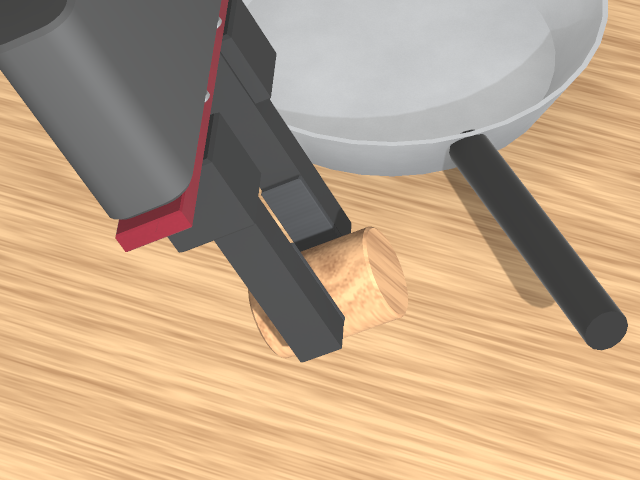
Q1. Is the spot at column 443, row 205 at a shallower depth than the spot at column 231, row 16?
A1. nope

Q2. Which is closer to where the photo was taken from, the spot at column 259, row 17 or the spot at column 567, row 280? Reply in plain English.
A2. Checking the spot at column 259, row 17 against the spot at column 567, row 280, the one with less depth is the spot at column 567, row 280.

Q3. How far into the scene is the spot at column 326, row 94, counting from the camera? Reply in plain English.
A3. The camera sees the spot at column 326, row 94 at a depth of 4.2 ft.

Q4. What's the depth to the spot at column 315, row 404? Reply in plain English.
A4. In camera coordinates, the spot at column 315, row 404 has a depth of 3.7 ft.

Q5. What distance is the spot at column 475, row 132 from the camera at? Reply in plain English.
A5. The camera's distance to the spot at column 475, row 132 comes out to 3.9 ft.

Q6. Please compute the straight-line distance between the spot at column 567, row 280 and the spot at column 259, row 17. Reply in plain English.
A6. A string stretched from the spot at column 567, row 280 to the spot at column 259, row 17 would measure 1.0 ft.

